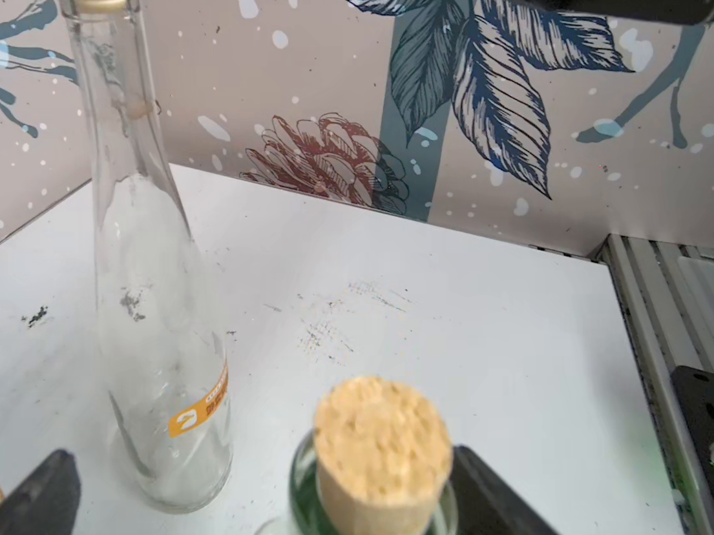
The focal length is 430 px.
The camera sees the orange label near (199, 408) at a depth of 9.9 in.
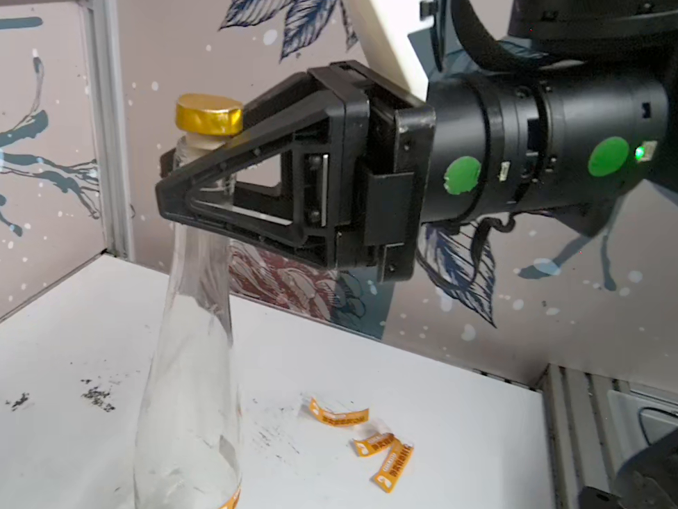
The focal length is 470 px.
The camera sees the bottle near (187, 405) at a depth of 9.5 in.
